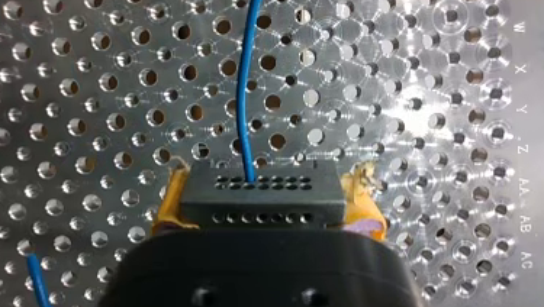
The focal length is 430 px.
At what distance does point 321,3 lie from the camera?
21.7 centimetres

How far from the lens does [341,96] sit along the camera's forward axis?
0.224 metres

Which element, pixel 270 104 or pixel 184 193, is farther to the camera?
pixel 270 104

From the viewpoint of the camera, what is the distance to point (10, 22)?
0.216m

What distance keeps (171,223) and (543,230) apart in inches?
8.35

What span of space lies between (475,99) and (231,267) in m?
0.191

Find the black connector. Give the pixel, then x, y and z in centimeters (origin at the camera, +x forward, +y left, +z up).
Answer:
(260, 194), at (11.3, 0.3, -1.1)

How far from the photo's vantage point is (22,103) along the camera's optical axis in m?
0.222

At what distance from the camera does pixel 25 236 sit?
0.763 ft

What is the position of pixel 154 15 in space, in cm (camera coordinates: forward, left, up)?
(21.8, 5.9, 6.9)

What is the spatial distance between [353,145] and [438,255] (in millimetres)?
77

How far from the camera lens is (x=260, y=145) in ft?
0.745

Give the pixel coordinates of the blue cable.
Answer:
(242, 90)

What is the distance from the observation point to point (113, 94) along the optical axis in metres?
0.222

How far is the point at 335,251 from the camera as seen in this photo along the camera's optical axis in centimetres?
8.0

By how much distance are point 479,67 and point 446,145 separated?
42 millimetres

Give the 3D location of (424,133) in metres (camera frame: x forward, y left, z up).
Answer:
(0.227, -0.079, 0.010)

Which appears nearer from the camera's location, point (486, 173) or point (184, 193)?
point (184, 193)

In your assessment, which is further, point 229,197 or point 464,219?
point 464,219
